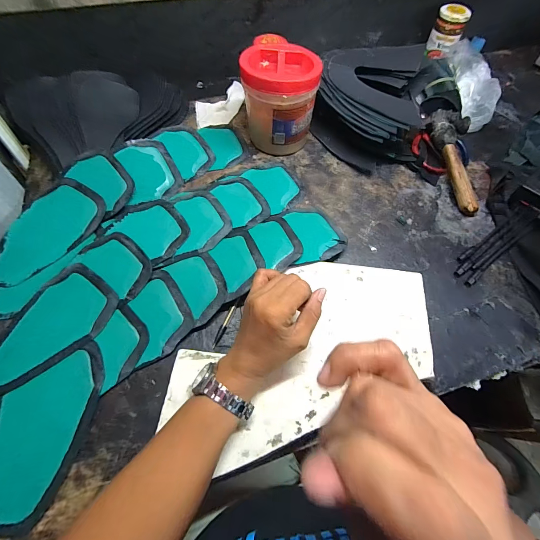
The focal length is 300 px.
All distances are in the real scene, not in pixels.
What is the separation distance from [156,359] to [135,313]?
0.215 ft

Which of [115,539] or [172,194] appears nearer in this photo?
[115,539]

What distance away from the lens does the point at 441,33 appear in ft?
1.822

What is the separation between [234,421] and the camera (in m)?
0.301

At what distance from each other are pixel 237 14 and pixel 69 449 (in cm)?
68.8

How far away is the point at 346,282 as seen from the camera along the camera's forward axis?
0.393m

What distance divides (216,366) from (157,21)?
577 mm

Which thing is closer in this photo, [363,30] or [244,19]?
[244,19]

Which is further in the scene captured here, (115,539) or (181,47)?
(181,47)

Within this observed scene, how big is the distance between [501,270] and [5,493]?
64.3cm

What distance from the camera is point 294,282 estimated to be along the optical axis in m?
0.306

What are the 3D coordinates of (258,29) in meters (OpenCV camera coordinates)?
(-0.021, -0.461, 0.522)

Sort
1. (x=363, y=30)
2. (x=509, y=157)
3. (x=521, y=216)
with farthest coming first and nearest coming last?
(x=363, y=30)
(x=509, y=157)
(x=521, y=216)

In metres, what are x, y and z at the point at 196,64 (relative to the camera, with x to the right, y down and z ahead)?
(-0.147, -0.417, 0.564)

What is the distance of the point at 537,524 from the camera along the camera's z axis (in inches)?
35.73

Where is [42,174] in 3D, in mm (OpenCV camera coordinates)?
(-373, -162, 494)

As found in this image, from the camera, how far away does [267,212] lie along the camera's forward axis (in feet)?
1.501

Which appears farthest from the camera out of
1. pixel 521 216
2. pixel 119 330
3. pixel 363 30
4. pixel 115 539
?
pixel 363 30

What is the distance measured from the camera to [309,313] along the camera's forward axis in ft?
1.003

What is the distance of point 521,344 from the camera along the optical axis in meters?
0.379

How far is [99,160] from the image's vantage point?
0.451 meters

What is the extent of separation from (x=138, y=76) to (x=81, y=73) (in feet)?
0.330

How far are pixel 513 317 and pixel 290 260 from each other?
313 mm
